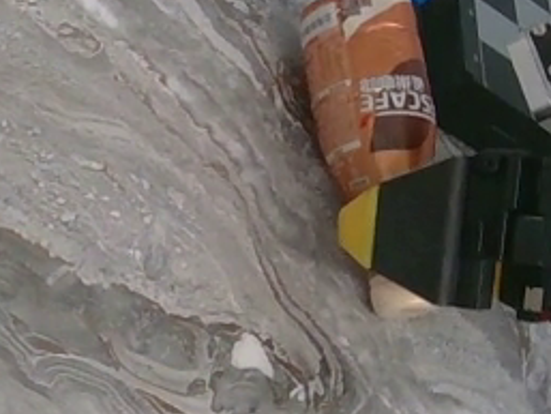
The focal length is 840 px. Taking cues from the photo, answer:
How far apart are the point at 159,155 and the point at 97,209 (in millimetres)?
48

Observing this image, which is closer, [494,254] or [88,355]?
[88,355]

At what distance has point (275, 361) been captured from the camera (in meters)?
0.361

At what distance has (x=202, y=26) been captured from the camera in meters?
0.437

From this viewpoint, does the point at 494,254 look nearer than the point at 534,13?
Yes

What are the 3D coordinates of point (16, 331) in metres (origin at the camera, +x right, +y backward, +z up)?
(-0.092, -0.290, -0.044)

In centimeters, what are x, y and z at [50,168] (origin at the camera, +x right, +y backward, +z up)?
(-9.1, -33.3, 1.6)

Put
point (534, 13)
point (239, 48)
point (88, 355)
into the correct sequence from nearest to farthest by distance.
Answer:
point (88, 355), point (239, 48), point (534, 13)

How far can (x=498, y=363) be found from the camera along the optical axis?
462mm

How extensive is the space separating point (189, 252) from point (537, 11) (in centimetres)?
35.5

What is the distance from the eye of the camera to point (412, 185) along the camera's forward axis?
0.353m

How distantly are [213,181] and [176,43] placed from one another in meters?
0.076

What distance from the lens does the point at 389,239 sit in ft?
1.173

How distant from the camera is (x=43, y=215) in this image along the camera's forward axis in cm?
32.1

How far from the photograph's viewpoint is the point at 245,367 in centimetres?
35.0

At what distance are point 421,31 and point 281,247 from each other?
8.55 inches

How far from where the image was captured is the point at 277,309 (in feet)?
1.235

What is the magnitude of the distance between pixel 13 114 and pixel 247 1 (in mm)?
179

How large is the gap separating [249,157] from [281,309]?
79 mm

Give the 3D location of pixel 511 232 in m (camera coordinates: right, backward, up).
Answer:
(0.091, -0.339, -0.011)

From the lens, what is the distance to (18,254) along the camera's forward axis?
0.305m

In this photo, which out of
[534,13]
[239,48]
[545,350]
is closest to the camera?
[239,48]

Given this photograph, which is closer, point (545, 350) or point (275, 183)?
point (275, 183)
